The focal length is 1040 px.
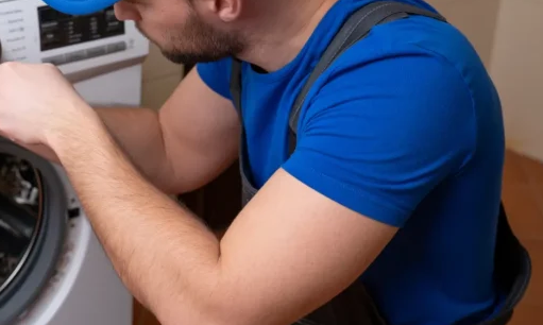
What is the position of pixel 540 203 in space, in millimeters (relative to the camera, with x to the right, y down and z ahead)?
(783, 120, 3124)

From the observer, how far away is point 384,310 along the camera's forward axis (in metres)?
1.33

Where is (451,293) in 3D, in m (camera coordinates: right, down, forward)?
(0.22, 0.16, 1.31)

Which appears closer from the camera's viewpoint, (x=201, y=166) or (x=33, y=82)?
(x=33, y=82)

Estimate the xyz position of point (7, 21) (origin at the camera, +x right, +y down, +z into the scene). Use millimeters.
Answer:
(-385, -206, 1490)

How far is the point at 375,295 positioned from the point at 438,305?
0.25 ft

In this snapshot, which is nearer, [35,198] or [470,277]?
[470,277]

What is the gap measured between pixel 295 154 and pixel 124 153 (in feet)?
0.75

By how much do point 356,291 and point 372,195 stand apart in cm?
22

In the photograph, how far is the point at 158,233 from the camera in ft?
3.79

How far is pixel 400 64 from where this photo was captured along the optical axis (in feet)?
3.74

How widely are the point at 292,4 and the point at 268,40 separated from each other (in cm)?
5

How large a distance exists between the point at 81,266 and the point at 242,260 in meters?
0.72

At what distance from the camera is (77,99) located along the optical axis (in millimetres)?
1248

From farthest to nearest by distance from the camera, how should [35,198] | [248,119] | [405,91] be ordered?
[35,198] > [248,119] > [405,91]

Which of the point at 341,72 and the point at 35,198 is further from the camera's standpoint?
the point at 35,198

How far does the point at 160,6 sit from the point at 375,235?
362 mm

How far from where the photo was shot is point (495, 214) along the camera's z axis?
4.27ft

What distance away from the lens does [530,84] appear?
335cm

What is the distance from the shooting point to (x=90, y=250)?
176cm

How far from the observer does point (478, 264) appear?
1.30 metres

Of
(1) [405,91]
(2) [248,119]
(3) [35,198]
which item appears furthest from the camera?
(3) [35,198]

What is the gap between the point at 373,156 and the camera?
1093 millimetres
